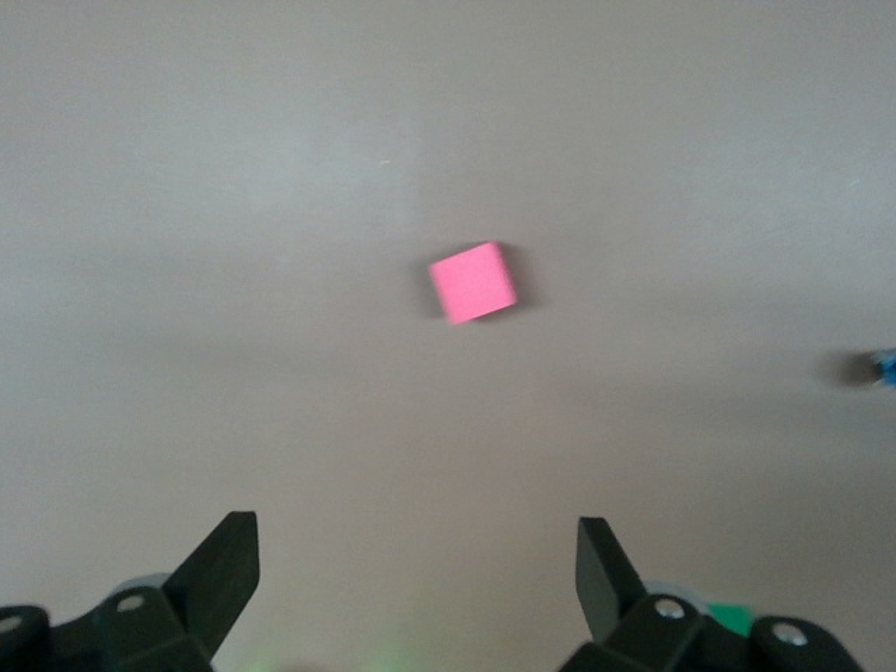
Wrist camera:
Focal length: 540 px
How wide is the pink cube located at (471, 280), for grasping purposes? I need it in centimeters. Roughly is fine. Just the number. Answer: 6
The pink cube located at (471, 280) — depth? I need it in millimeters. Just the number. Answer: 491
